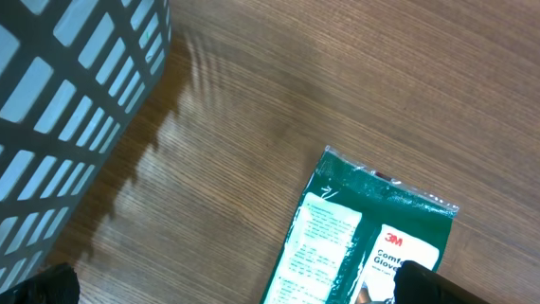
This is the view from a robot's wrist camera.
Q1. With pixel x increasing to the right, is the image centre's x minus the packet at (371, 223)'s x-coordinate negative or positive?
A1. negative

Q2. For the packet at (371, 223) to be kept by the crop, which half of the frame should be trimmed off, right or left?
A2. left

